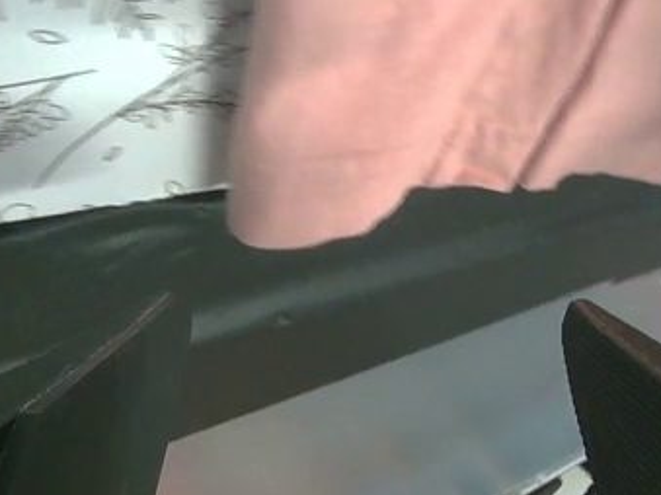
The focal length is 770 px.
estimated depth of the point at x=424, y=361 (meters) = 0.367
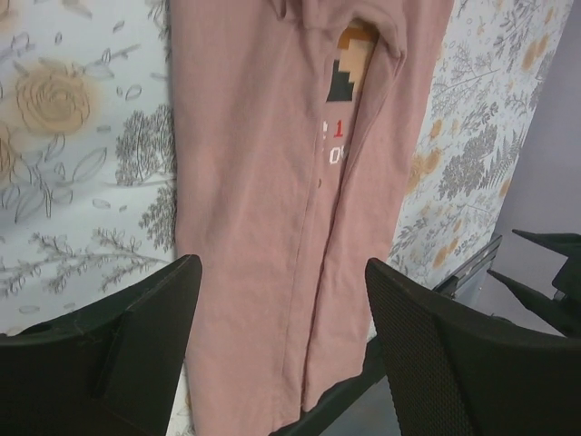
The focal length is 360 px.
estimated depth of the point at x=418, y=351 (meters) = 0.091
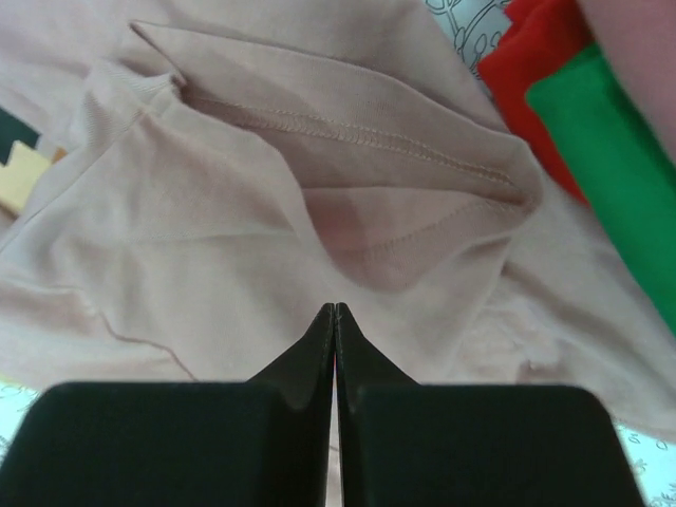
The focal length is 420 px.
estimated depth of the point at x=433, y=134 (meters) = 0.137
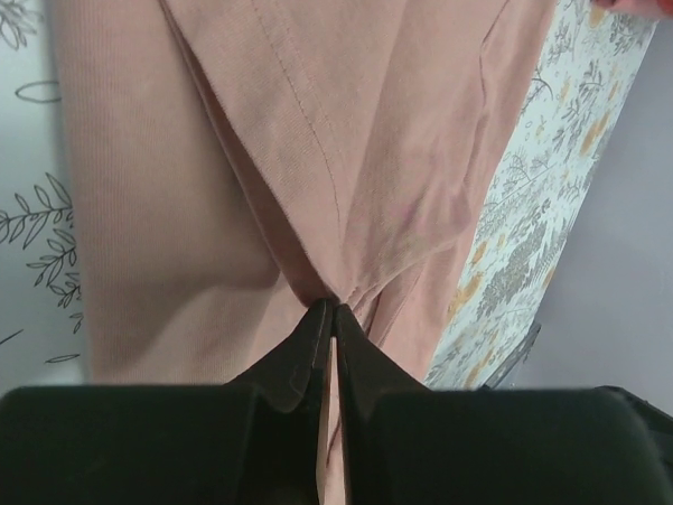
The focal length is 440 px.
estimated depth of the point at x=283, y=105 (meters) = 0.131
